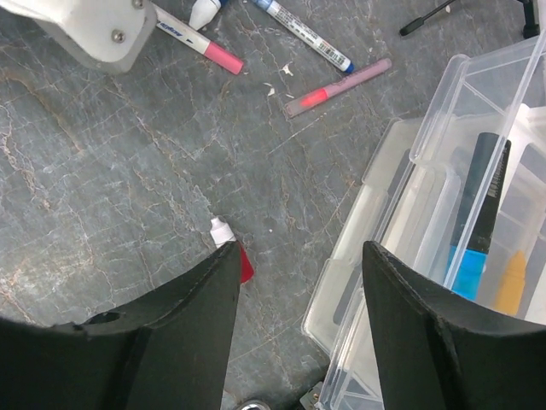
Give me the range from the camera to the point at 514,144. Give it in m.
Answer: Around 0.243 m.
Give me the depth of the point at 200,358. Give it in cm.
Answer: It's about 9.2 cm away.
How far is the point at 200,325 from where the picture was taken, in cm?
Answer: Estimated at 9.2 cm.
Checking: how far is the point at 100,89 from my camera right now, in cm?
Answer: Looks like 28.1 cm.
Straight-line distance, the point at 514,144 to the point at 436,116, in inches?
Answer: My estimate is 3.0 in.
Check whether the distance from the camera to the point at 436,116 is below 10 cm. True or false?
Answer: false
